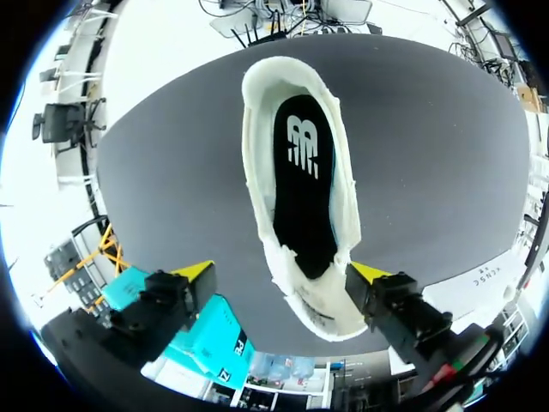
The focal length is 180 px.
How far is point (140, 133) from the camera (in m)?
0.248
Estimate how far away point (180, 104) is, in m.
0.216
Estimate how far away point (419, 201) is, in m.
0.190
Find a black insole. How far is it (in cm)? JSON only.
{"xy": [304, 142], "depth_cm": 15.6}
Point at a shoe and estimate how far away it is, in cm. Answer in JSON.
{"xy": [296, 159], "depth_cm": 16.5}
